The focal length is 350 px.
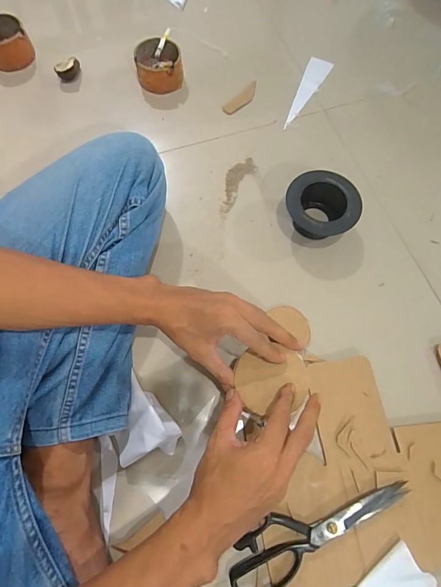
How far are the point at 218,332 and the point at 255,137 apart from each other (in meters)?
0.41

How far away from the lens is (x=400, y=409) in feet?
1.50

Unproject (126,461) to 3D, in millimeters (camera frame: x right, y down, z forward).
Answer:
(-110, 196, 404)

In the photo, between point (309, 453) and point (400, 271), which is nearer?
point (309, 453)

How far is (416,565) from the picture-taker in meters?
0.39

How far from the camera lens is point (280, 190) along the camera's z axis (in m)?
0.57

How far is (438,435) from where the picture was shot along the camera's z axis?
0.44m

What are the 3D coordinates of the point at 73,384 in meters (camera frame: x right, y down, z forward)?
(-0.170, 0.105, 0.401)

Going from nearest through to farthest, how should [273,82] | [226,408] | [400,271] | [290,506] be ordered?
[226,408]
[290,506]
[400,271]
[273,82]

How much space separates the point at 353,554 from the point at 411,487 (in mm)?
102

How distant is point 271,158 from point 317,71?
23.7 cm

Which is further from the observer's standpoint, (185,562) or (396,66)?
(396,66)

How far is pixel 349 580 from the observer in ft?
1.27

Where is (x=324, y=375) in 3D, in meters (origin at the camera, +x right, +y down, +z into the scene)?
(0.138, 0.109, 0.458)

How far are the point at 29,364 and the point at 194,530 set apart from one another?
225 millimetres

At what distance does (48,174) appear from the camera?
0.42 meters

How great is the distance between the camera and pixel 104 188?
0.42m

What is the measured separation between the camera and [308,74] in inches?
26.39

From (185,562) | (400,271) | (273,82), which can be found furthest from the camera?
(273,82)

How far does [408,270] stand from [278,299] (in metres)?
0.21

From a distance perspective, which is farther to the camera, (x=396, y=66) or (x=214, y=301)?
(x=396, y=66)

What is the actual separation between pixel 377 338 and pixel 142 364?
331 mm

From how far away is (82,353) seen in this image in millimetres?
402
